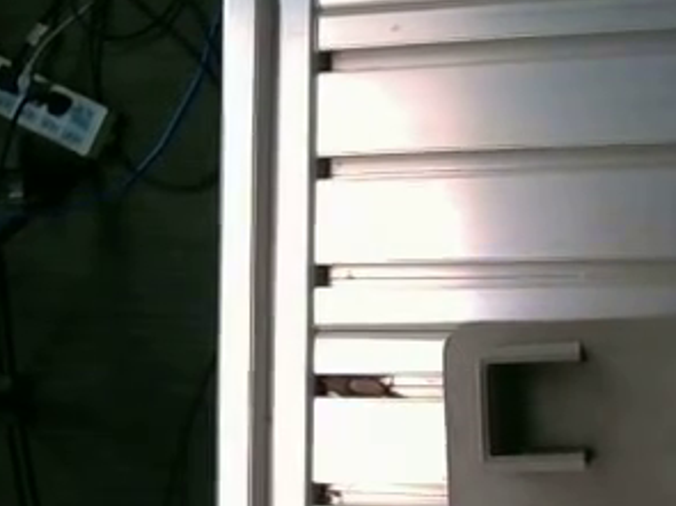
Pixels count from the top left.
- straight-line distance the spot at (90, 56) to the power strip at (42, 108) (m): 0.096
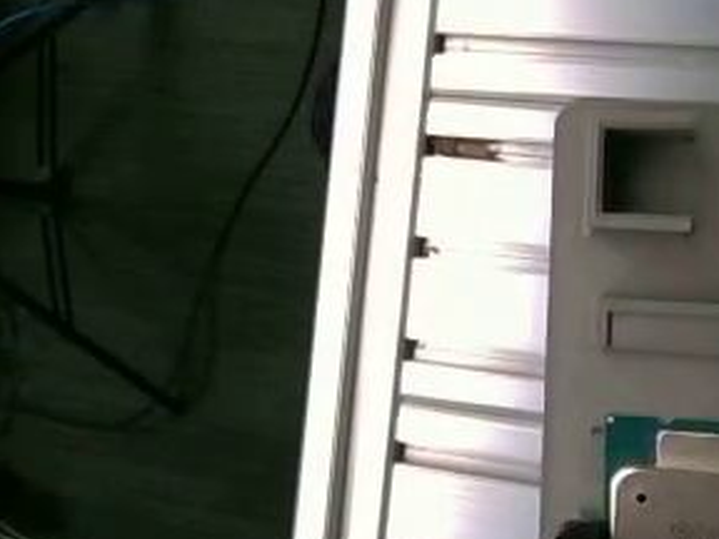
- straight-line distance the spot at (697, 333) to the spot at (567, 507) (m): 0.074
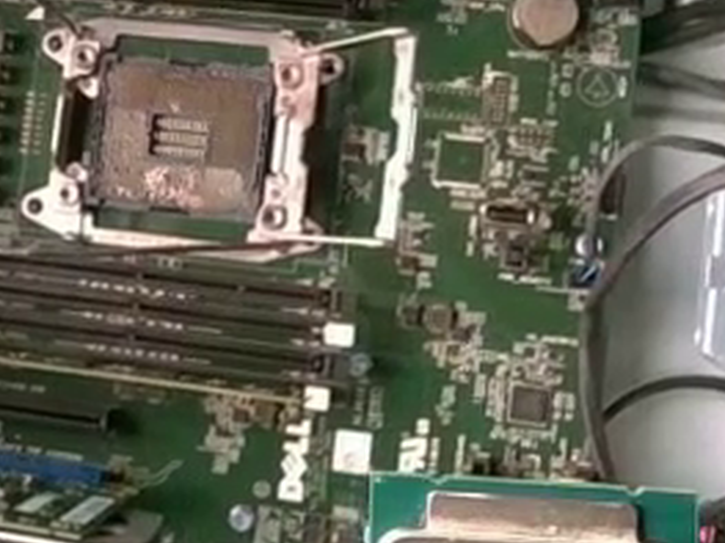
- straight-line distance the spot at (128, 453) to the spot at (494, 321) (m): 0.130
